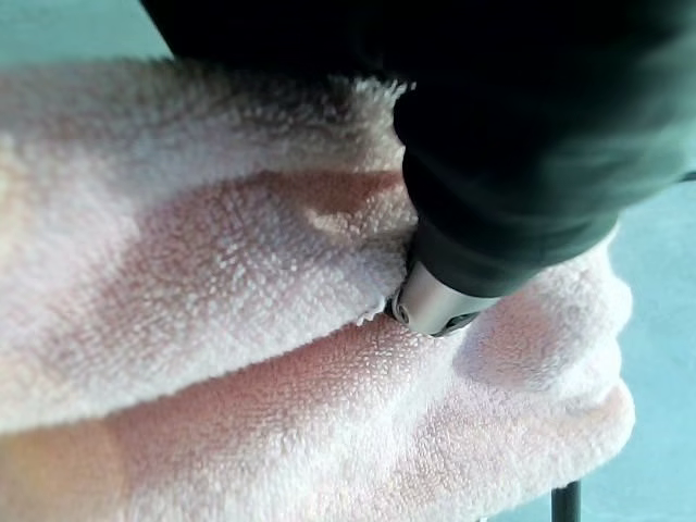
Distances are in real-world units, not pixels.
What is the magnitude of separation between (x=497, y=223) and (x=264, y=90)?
6.2 cm

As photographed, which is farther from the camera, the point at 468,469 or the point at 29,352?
the point at 468,469

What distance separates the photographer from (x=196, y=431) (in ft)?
0.328

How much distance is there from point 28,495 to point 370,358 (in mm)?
108

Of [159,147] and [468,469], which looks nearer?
[159,147]

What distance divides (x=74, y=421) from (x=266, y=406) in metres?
0.059

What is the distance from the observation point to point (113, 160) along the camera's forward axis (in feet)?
0.275

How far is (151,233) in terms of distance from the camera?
9.3 cm

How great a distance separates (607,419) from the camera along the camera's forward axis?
4.94 inches

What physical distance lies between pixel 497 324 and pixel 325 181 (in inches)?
2.69

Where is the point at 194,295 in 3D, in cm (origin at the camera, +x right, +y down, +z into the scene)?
(-4.6, 0.4, 9.6)

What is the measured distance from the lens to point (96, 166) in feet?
0.274

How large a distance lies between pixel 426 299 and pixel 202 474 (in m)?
0.080

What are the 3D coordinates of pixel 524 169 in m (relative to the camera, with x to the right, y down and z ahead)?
(0.026, -0.017, 0.051)

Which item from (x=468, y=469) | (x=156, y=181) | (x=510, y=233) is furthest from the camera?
(x=468, y=469)

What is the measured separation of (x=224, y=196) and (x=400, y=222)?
49 mm

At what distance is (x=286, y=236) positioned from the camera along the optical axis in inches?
3.63

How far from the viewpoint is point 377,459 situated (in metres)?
0.108

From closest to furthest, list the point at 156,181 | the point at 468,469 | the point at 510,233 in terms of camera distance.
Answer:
the point at 510,233 < the point at 156,181 < the point at 468,469

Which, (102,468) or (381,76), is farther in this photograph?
(102,468)

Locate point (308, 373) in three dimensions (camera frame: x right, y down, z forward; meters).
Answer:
(-0.013, 0.026, 0.094)

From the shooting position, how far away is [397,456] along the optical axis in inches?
4.43

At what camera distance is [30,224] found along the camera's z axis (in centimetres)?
8.2
